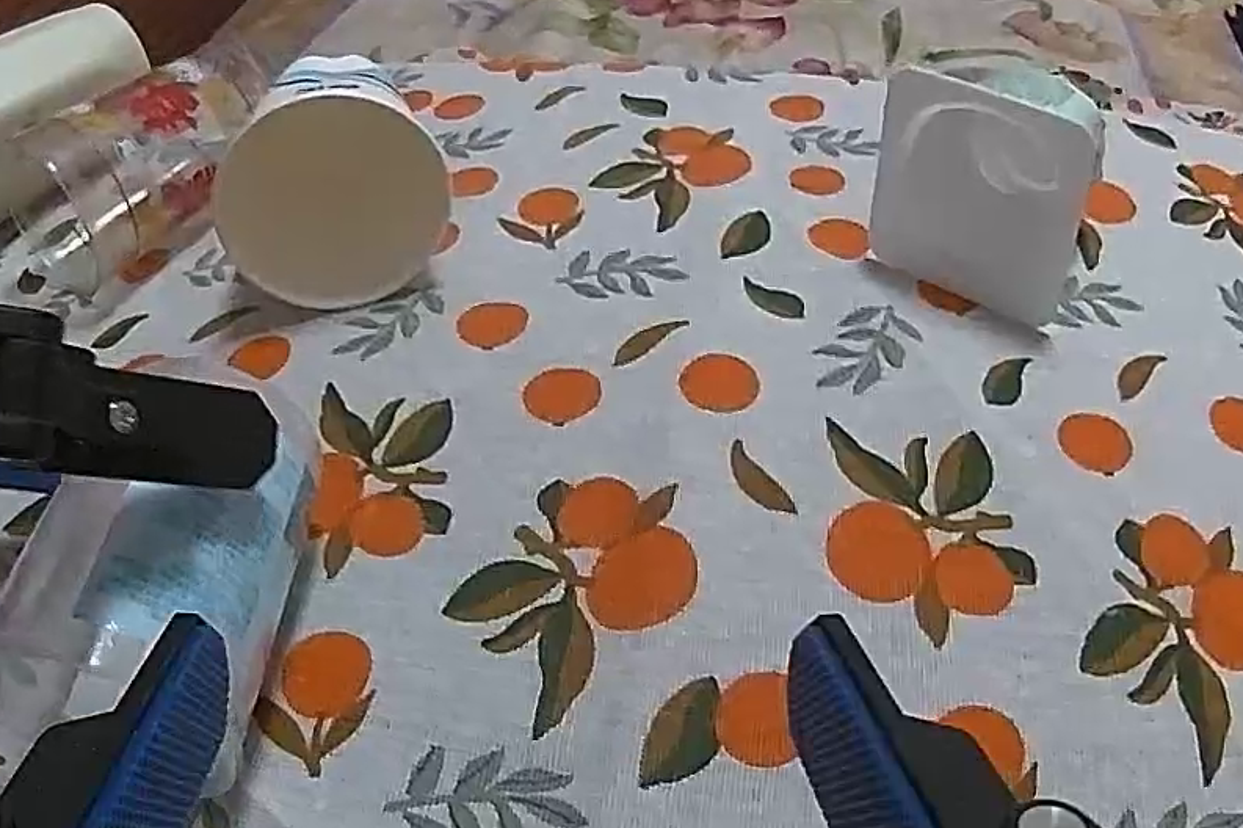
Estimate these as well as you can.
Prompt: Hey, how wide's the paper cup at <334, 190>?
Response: roughly 68 mm

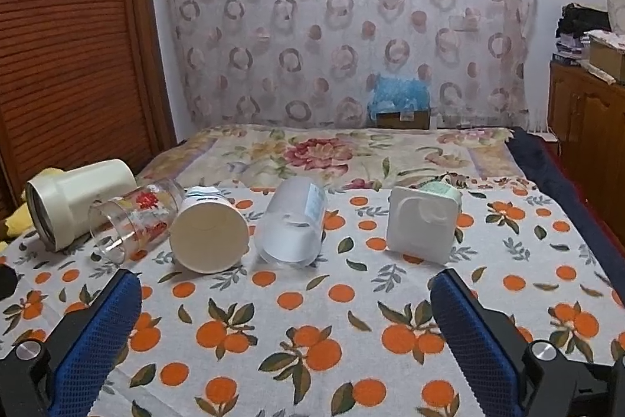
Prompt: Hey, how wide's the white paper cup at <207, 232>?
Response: roughly 70 mm

